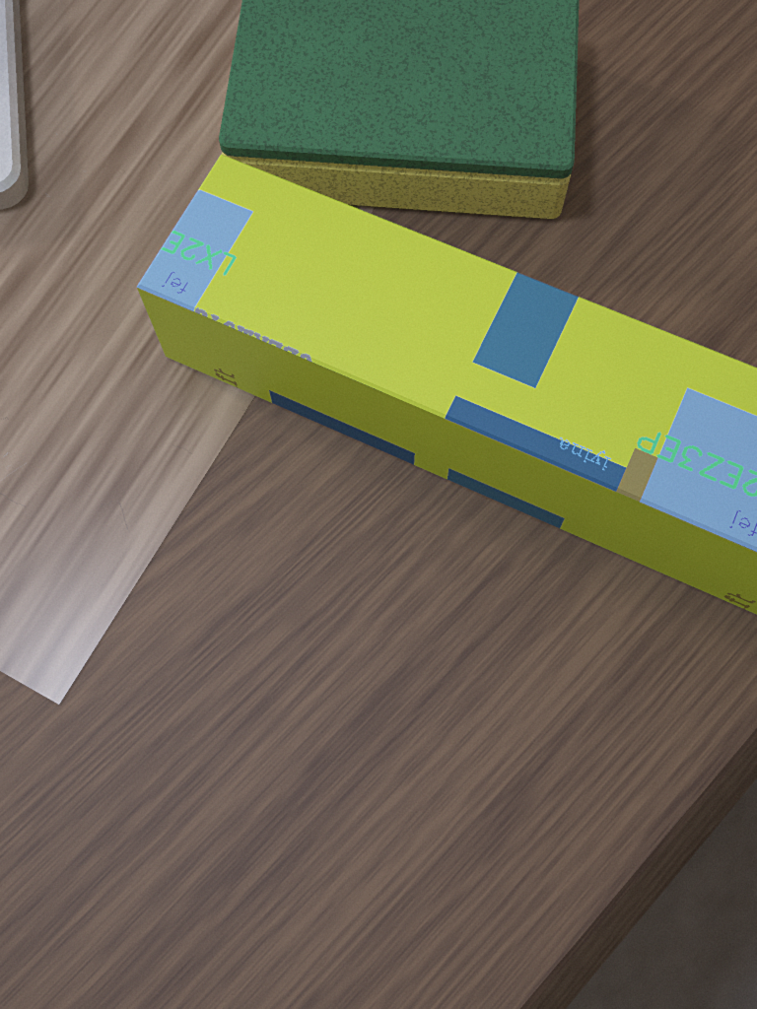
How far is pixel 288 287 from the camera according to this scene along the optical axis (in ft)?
0.932

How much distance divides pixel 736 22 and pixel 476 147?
4.91 inches

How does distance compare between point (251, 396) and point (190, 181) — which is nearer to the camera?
point (251, 396)

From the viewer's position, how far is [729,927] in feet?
2.289

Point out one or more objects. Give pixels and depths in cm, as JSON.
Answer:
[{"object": "sponge", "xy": [409, 100], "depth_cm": 32.3}]

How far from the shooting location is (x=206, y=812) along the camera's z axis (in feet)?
0.912

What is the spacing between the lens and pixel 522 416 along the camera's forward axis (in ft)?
0.888

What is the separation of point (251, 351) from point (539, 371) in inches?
3.10

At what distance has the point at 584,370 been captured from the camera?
27.5 centimetres

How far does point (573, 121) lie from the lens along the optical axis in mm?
320

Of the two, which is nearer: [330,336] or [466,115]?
[330,336]

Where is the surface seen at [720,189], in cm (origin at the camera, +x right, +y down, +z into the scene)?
(11.2, -10.3, 34.4)

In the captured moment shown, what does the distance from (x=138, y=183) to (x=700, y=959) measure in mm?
615

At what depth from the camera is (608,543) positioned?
0.972 ft

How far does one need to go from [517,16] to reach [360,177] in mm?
74

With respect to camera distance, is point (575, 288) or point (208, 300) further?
point (575, 288)

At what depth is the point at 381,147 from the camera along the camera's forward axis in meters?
0.317

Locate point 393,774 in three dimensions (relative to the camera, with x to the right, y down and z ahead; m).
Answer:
(0.004, 0.072, 0.281)
